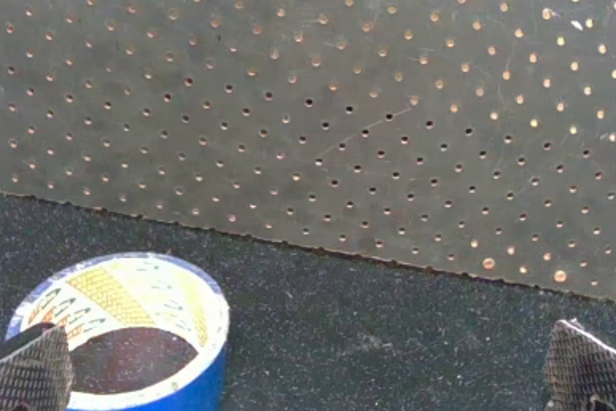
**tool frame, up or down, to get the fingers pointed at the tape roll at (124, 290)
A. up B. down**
B.

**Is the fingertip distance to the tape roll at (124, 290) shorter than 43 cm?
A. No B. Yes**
B.

